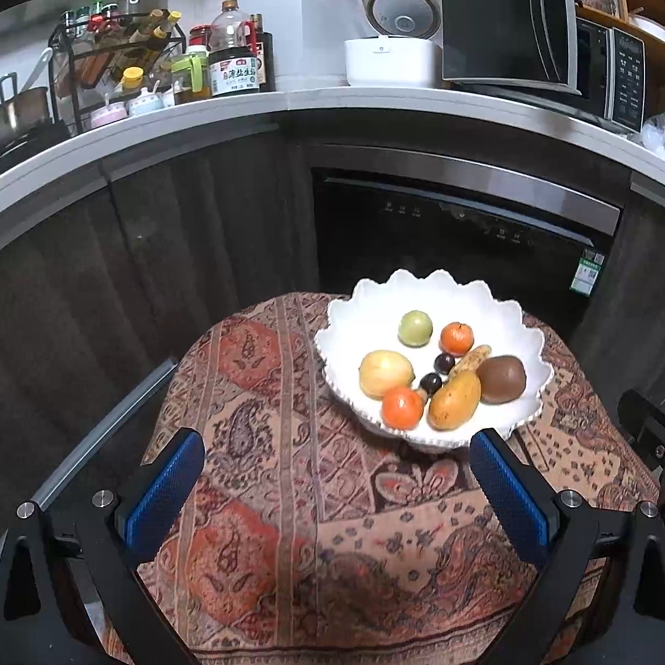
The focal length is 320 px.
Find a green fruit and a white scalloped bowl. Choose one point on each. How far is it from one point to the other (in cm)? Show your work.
Green fruit: pixel (414, 329), depth: about 41.9 cm
White scalloped bowl: pixel (362, 324), depth: about 43.4 cm
Offset in the image plane: about 6.9 cm
Depth offset = 43.4 - 41.9 = 1.5 cm
Distance = sqrt(offset in the image plane^2 + depth offset^2) = sqrt(6.9^2 + 1.5^2) = 7.1 cm
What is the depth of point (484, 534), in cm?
24.9
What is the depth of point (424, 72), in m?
0.548
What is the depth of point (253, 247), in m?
0.616
